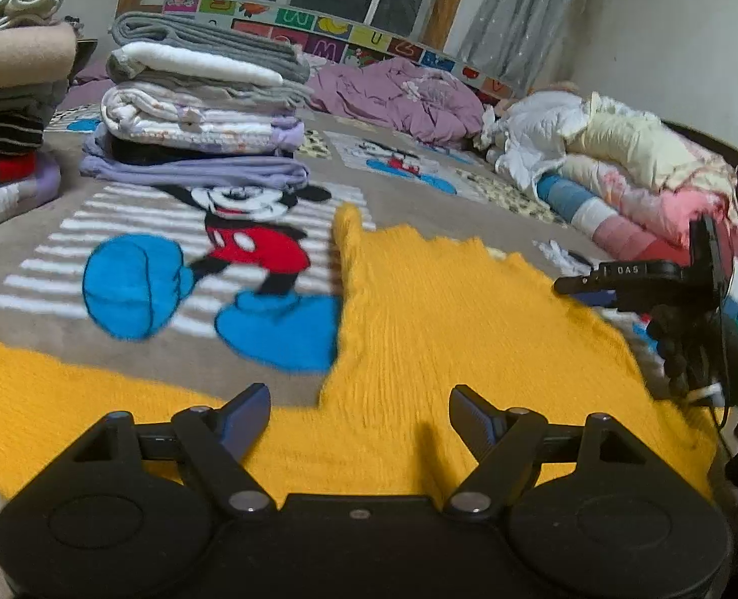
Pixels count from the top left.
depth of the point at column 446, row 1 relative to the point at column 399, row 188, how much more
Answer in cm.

77.4

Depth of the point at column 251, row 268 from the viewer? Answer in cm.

26.2

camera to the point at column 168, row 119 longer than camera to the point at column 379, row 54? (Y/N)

N

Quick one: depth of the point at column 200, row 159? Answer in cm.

38.4

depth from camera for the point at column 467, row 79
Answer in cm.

155.3

